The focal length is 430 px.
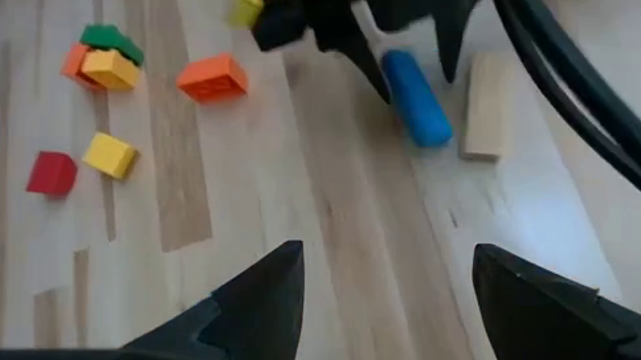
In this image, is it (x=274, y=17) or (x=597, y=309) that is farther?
(x=274, y=17)

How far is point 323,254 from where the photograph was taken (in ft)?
1.03

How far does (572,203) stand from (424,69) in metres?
0.15

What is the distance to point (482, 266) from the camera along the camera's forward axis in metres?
0.10

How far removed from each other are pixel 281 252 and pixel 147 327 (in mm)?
292

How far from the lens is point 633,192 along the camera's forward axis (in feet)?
0.85

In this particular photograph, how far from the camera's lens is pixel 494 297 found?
0.09 metres

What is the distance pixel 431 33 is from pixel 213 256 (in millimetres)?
247

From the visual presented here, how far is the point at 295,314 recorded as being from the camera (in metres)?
0.10

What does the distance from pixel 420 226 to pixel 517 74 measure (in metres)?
0.13

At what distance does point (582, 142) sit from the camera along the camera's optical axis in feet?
0.91

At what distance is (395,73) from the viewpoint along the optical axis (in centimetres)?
31.1

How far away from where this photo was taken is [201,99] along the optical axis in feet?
1.27

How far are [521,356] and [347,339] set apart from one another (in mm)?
226

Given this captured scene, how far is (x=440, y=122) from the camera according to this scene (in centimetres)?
29.4

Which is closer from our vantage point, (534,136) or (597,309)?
(597,309)

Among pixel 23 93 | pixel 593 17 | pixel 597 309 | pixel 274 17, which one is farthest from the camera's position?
pixel 23 93

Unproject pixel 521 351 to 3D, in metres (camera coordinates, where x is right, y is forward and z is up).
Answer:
(0.039, 0.079, -0.033)

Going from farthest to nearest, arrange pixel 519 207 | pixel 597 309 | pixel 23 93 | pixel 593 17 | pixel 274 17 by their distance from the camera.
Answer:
1. pixel 23 93
2. pixel 593 17
3. pixel 519 207
4. pixel 274 17
5. pixel 597 309

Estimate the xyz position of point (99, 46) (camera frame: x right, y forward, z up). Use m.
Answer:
(-0.203, 0.412, 0.123)

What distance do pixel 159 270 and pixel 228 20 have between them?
0.23 meters

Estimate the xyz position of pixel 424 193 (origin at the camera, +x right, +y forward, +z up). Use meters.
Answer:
(0.075, 0.303, -0.010)

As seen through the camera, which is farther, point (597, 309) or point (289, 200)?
point (289, 200)
